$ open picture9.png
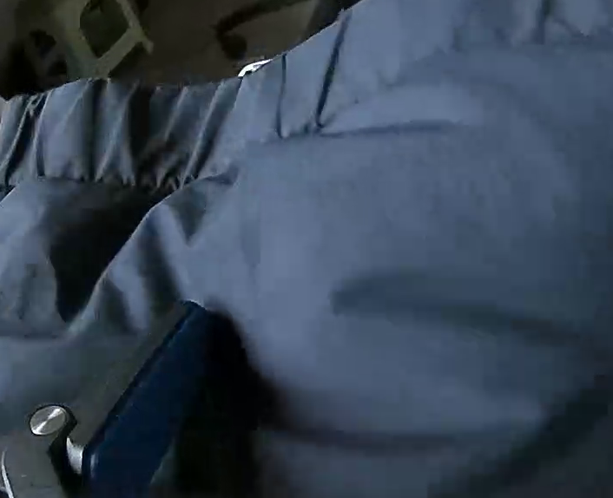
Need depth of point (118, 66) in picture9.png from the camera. Approximately 1.33 m.
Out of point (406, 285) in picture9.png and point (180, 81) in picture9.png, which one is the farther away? That would be point (180, 81) in picture9.png.
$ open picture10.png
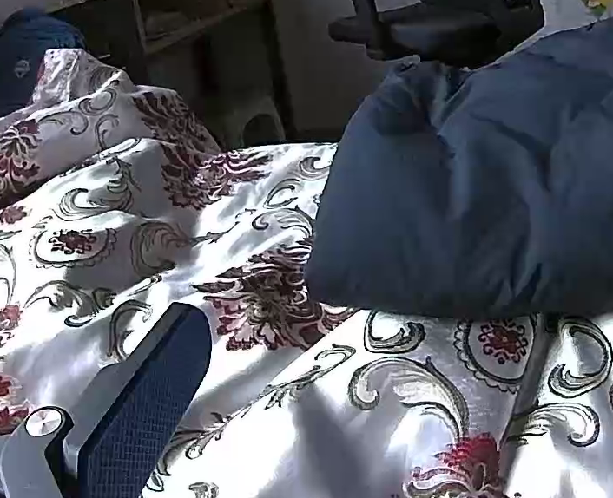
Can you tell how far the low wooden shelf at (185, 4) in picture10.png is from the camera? 1.19 m from the camera.
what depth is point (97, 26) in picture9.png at Approximately 1.23 m.
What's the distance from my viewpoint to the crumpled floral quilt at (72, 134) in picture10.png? Depth: 0.65 m.
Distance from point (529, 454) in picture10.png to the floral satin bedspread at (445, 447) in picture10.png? About 0.05 m apart.
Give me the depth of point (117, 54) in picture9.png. Somewhere near 1.29 m.
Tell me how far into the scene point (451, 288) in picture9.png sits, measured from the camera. That's 0.11 m.
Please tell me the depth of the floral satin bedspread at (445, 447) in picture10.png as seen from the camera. I'd say 0.26 m.
